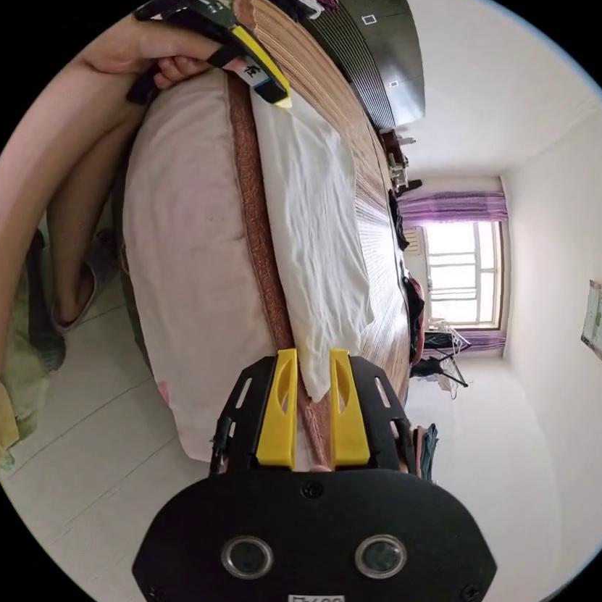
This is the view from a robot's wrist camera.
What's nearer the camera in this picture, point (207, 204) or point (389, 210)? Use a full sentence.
For point (207, 204) versus point (389, 210), closer to the camera is point (207, 204).
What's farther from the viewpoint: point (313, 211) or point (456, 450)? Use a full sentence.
Of point (313, 211) and point (456, 450), the one sitting further away is point (456, 450).
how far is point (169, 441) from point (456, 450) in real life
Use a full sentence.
Point (456, 450) and point (169, 441) sit about 3.37 m from each other.
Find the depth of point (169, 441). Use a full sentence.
From the lens, point (169, 441) is about 0.69 m away.
